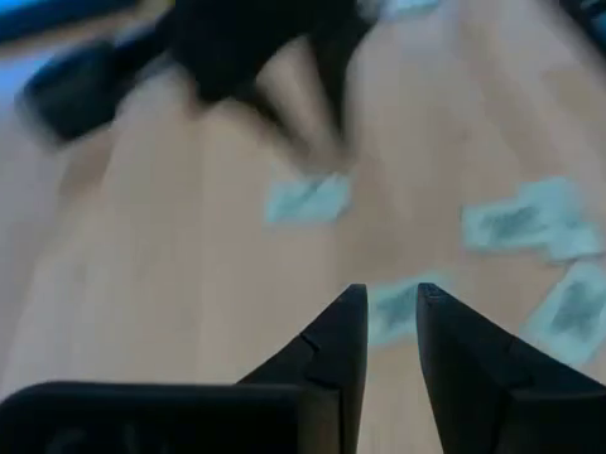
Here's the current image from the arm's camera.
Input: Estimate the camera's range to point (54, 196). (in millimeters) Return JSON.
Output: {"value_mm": 382}
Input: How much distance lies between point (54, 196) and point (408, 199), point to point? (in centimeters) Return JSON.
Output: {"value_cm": 31.0}
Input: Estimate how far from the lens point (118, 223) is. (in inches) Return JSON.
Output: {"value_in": 13.5}
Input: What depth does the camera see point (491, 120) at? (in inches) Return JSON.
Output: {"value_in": 11.9}
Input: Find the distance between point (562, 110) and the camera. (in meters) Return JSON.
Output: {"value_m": 0.290}
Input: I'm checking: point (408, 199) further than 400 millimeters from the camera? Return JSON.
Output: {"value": false}
